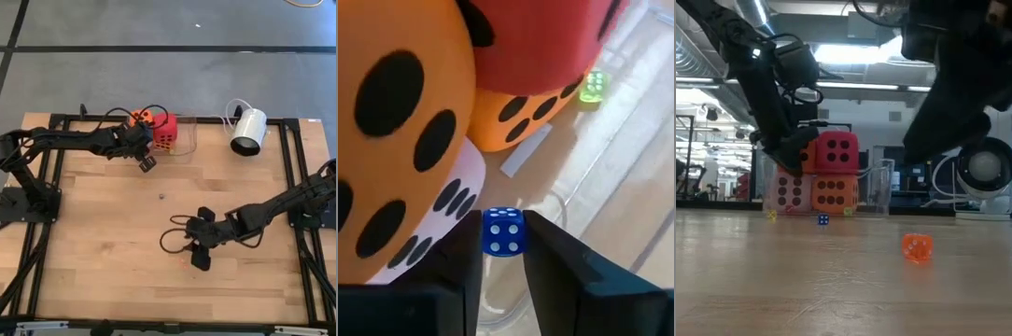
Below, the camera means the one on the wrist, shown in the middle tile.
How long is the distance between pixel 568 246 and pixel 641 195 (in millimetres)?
120

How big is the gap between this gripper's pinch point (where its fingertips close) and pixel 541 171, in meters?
0.08

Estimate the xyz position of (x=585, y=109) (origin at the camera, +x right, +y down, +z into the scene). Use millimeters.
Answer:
(49, -36, 196)

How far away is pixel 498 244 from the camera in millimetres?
99

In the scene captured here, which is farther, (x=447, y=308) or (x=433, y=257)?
(x=433, y=257)

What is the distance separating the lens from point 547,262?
0.08 metres

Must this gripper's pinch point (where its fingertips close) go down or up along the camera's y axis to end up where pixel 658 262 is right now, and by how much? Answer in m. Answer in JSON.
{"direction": "down", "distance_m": 0.031}

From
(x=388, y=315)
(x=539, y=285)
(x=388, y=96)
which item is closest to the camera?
(x=388, y=315)

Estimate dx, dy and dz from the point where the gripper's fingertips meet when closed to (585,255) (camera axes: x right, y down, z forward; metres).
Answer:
(0.021, 0.000, -0.037)

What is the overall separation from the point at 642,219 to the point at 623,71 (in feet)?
0.30

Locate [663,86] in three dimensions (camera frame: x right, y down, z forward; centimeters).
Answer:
(9.5, -5.0, 19.6)

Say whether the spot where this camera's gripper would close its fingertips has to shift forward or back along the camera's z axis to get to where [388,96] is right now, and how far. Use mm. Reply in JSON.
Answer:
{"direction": "back", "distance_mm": 49}

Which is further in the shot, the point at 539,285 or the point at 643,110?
the point at 643,110

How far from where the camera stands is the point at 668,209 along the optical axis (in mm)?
178

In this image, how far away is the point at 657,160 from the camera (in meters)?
0.18

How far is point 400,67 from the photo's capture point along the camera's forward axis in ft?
0.20

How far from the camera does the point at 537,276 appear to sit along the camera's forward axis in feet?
0.29

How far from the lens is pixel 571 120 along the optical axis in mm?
194

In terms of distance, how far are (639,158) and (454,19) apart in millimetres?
151

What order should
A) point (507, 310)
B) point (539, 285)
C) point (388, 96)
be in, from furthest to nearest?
point (507, 310)
point (539, 285)
point (388, 96)

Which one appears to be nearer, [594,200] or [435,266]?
[435,266]

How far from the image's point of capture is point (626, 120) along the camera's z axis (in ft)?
0.63

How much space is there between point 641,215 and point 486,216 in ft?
0.37

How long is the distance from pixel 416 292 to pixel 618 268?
5.0cm

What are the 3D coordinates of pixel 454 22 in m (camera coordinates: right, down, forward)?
(-0.012, -0.033, 0.068)

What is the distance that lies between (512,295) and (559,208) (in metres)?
0.06

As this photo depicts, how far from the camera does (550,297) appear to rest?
0.253ft
